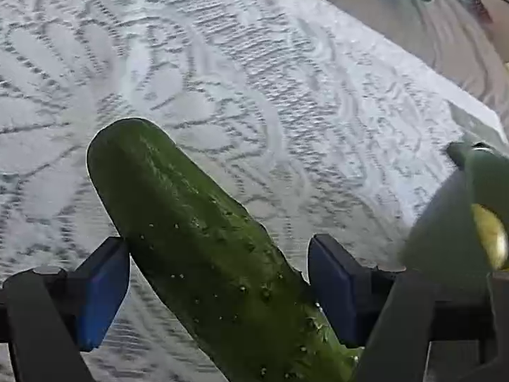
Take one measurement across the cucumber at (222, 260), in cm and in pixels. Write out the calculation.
True size ≈ 3.5 cm
Opposite edges: (167, 306), (263, 227)
Size in pixels = √((263 − 167)² + (306 − 227)²) = 124 px
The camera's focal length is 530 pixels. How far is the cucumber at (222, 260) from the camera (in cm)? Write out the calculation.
Distance = focal length × true size ÷ size in pixels = 530 × 3.5 ÷ 124 = 15.0 cm
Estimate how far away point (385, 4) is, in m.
0.734
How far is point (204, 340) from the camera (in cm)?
13.7
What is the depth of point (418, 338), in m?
0.074
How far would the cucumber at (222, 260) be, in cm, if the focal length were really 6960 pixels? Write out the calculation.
Distance = focal length × true size ÷ size in pixels = 6960 × 3.5 ÷ 124 = 196.5 cm
